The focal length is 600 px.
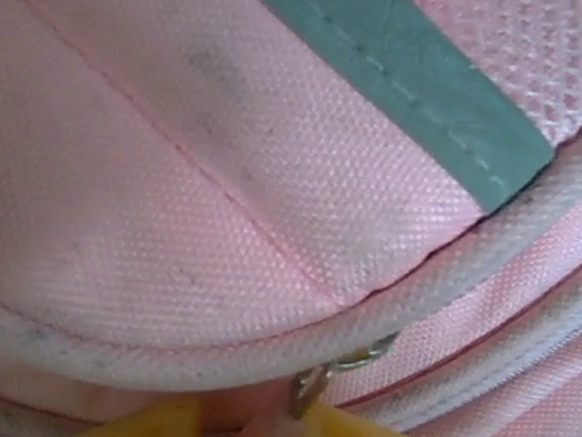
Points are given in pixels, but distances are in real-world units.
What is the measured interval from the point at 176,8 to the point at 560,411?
0.310 feet

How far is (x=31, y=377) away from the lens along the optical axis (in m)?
0.074

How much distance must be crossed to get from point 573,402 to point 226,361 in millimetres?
74

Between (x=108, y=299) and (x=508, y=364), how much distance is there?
2.58 inches

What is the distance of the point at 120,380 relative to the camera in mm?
63

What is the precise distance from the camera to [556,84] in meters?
0.067

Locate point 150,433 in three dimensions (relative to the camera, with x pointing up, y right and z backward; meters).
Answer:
(-0.028, -0.018, -0.077)

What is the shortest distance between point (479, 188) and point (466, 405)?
1.90 inches

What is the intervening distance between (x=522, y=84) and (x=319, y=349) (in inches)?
1.42

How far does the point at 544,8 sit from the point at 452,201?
2.3cm

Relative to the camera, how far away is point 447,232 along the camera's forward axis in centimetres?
6.6

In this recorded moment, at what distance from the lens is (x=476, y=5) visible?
6.6cm

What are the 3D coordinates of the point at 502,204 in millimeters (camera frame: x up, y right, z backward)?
(2, 23, -67)

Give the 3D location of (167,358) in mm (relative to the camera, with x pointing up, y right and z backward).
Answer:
(-15, -13, -63)

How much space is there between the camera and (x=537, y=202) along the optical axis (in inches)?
2.68

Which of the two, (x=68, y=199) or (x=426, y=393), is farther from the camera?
(x=426, y=393)

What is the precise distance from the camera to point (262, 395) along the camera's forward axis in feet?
0.261

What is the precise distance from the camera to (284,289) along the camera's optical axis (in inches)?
2.50

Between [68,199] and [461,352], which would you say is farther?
[461,352]

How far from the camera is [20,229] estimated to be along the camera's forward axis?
0.058 meters

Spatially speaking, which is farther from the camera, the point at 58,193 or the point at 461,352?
the point at 461,352
